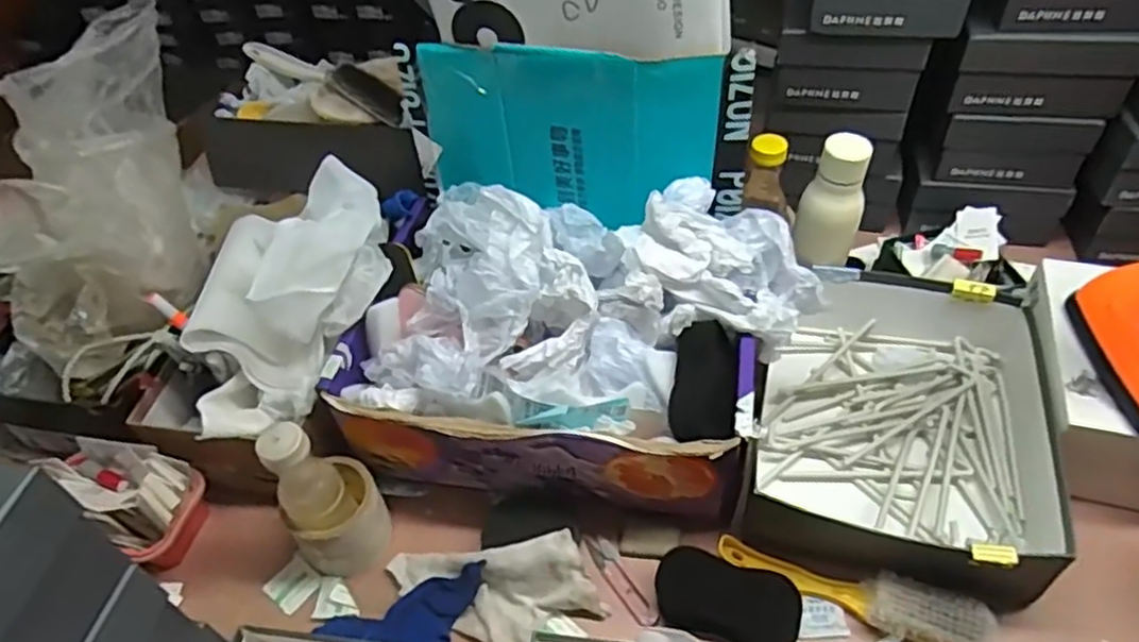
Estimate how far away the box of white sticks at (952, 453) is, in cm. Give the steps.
Edges: (900, 276), (900, 575)
Physical span: about 30.2 cm
Span in the image = 575 - 276 = 299 px
Focal length: about 740 px
Depth = focal length * physical span / span in the image = 740 * 30.2 / 299 = 74.7 cm
